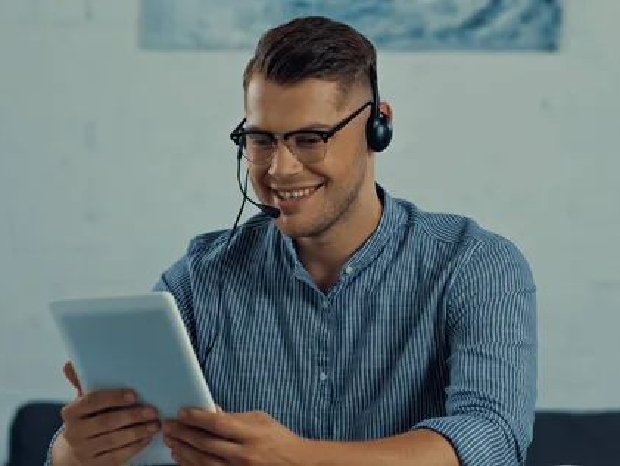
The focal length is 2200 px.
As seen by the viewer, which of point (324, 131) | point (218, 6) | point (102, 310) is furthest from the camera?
point (218, 6)

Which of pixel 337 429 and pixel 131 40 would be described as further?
pixel 131 40

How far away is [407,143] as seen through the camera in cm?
469

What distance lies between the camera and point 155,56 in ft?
15.3

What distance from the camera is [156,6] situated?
4.65 m

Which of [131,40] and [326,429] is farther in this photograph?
[131,40]

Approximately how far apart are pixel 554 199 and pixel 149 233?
879mm

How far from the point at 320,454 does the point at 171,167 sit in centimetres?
233

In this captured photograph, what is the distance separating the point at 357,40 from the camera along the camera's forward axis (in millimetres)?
3057

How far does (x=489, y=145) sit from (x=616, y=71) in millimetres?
315

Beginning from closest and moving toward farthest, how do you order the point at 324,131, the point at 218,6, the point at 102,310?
1. the point at 102,310
2. the point at 324,131
3. the point at 218,6

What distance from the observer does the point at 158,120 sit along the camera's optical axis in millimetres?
4691

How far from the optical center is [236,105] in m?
4.67

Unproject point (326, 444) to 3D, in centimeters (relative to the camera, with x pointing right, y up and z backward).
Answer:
(2, -24, -246)

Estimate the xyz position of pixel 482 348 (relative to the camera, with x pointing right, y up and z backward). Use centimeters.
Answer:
(21, -14, -274)

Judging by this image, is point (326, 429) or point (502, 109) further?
point (502, 109)

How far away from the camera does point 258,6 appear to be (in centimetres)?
465

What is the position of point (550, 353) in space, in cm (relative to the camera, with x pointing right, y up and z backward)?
(52, -26, -479)

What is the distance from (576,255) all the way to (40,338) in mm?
1182

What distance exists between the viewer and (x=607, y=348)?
4.82m

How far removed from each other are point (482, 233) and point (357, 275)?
0.61ft

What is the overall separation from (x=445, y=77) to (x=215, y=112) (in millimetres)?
494

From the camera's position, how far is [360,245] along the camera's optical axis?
3095mm
